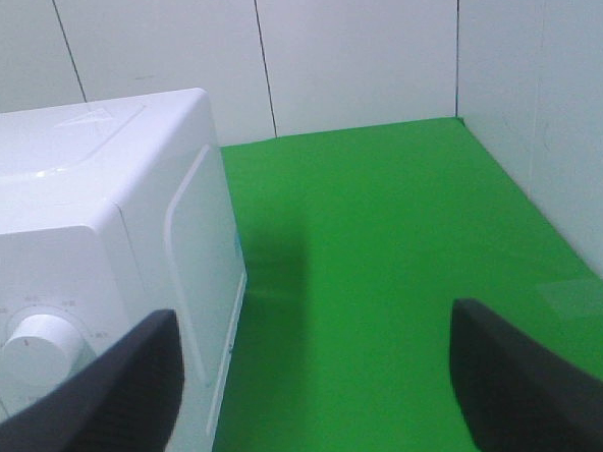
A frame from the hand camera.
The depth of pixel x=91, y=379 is 8.4 cm.
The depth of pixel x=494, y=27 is 69.9 cm.
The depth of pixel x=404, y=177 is 76.2 cm.
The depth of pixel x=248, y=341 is 49.0 cm.
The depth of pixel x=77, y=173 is 30.1 cm.
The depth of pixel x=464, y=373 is 11.1 cm.
